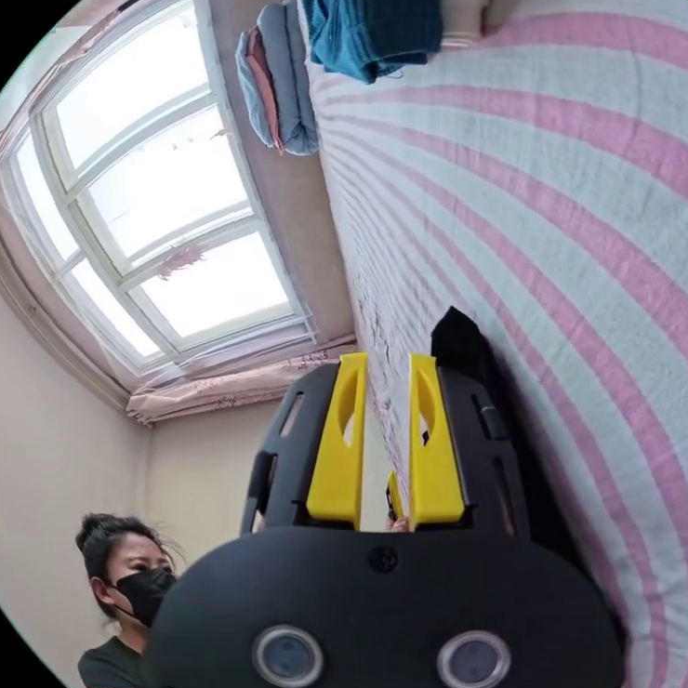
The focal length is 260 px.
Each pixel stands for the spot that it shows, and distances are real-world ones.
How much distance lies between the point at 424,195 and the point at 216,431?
11.555 feet

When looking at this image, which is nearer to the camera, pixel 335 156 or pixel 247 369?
pixel 335 156

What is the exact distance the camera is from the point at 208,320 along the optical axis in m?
2.927

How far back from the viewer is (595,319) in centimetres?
8.7

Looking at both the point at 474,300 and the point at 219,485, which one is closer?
the point at 474,300

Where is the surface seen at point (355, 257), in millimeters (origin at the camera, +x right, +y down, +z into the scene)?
(42, -367, 1072)

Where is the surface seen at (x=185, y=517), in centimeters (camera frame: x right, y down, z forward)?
(-196.6, 196.4, 238.1)

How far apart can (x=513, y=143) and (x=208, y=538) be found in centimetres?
349.5

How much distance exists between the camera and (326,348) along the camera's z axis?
2990mm

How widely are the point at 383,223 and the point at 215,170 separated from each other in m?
2.101

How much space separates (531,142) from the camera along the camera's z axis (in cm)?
8.9

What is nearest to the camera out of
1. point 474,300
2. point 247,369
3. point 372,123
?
point 474,300

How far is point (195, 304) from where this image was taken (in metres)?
2.682

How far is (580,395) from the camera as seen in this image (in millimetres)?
106

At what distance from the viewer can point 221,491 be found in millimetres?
2560

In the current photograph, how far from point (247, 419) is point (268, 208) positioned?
2.397 meters

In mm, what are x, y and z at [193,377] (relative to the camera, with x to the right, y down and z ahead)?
(-1887, 392, 2992)

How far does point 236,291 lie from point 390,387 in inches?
83.77

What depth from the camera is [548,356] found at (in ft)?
0.433

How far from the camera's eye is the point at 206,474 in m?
2.703

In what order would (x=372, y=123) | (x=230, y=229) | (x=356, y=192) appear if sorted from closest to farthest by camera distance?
(x=372, y=123)
(x=356, y=192)
(x=230, y=229)

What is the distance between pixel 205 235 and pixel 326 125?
6.266 feet
